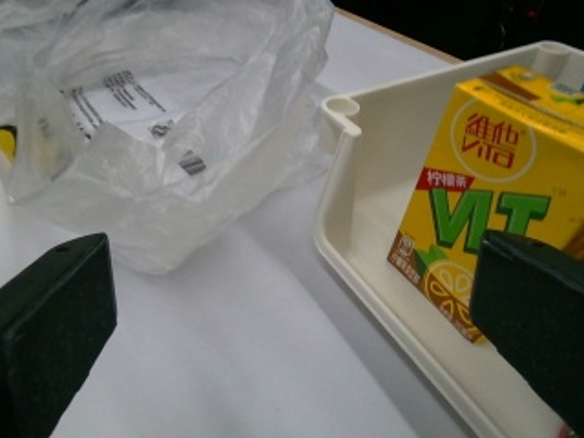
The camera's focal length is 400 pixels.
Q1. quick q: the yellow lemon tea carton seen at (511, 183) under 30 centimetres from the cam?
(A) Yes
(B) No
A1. A

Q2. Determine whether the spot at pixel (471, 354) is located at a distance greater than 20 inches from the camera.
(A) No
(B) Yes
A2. A

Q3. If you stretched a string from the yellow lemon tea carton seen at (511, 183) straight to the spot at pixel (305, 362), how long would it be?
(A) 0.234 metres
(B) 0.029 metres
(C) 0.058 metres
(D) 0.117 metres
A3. D

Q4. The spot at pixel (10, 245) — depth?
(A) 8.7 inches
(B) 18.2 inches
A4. A

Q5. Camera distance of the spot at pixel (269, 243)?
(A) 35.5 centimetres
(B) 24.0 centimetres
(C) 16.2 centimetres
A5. B

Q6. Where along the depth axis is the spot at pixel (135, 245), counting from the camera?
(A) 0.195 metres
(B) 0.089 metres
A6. A

